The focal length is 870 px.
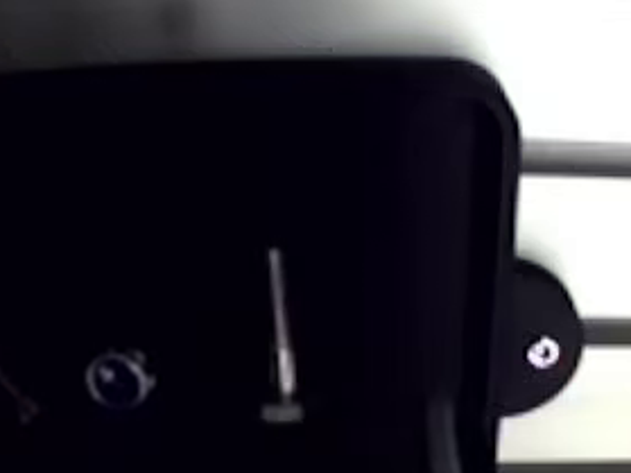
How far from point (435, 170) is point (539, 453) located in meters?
0.097

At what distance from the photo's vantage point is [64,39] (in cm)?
20.9

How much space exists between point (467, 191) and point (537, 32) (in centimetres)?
4.3

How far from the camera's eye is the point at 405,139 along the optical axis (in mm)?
206

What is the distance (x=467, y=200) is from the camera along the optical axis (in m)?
0.211

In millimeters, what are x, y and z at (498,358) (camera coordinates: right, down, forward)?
(46, 31, 215)

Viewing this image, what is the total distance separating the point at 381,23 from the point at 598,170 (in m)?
0.067

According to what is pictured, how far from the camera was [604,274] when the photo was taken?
0.223 meters

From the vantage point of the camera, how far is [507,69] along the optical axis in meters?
0.204

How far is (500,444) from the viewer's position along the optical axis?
24.6 centimetres

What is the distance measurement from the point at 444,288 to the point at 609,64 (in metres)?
0.071

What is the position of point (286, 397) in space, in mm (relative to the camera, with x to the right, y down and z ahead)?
(-8, 43, 231)

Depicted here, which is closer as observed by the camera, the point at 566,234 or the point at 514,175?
the point at 514,175

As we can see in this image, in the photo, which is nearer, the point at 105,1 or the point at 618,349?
the point at 105,1

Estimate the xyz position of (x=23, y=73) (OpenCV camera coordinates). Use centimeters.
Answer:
(-7.4, -4.2, 21.0)

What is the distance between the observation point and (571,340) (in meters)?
0.220

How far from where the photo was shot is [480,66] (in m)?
0.203

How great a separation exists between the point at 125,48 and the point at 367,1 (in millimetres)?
60

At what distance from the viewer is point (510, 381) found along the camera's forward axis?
0.733ft

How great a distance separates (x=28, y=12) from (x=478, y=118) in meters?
0.115
